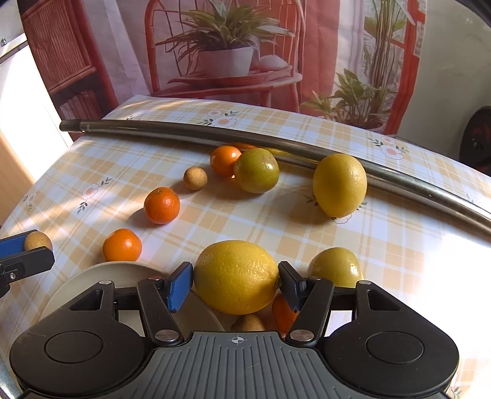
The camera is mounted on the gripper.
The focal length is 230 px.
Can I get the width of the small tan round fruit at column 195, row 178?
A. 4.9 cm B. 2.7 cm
B
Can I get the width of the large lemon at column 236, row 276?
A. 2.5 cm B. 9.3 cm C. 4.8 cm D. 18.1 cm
C
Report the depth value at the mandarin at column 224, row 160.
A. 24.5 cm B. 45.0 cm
A
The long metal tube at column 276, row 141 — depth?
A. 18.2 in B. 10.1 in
B
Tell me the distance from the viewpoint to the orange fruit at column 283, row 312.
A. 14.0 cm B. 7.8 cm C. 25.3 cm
A
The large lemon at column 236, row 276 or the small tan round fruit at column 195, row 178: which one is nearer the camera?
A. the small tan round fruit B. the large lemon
B
